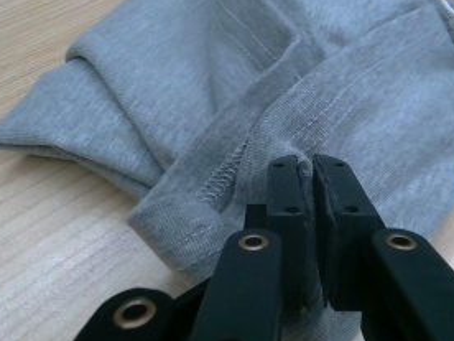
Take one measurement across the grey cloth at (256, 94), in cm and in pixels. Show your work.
Real size ≈ 17.6 cm
Opposite edges: (121, 5), (443, 217)
Apparent size = √((443 - 121)² + (217 - 5)²) = 386 px
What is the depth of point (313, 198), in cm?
9.9
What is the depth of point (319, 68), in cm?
14.0
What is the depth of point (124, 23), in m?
0.17
